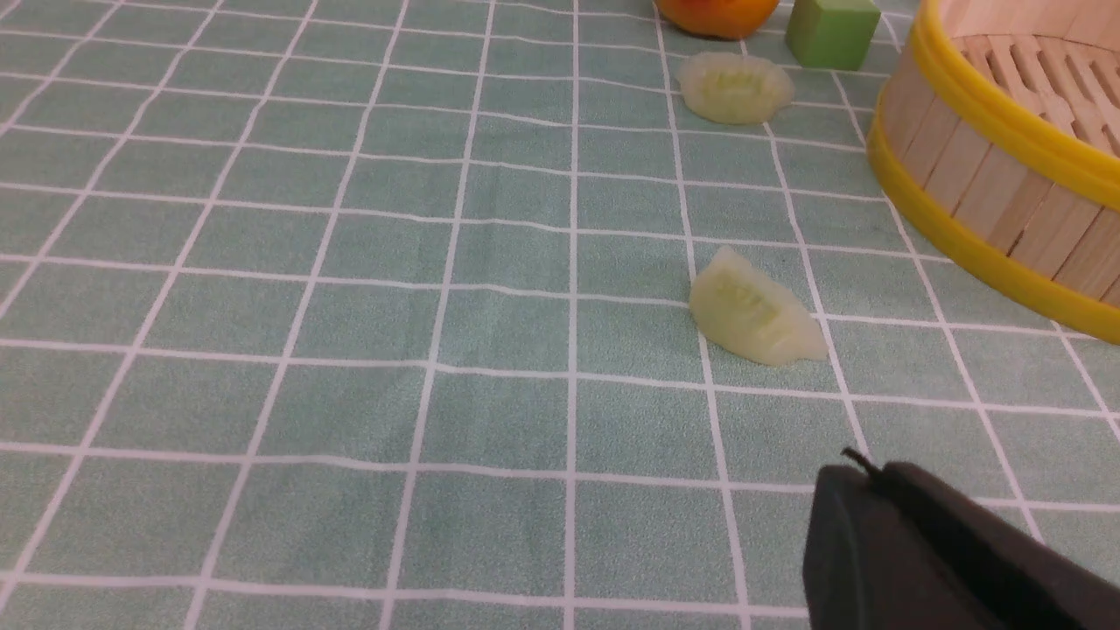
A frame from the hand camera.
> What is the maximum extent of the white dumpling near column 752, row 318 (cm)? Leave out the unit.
5.2
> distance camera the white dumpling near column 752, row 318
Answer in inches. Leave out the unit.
11.5
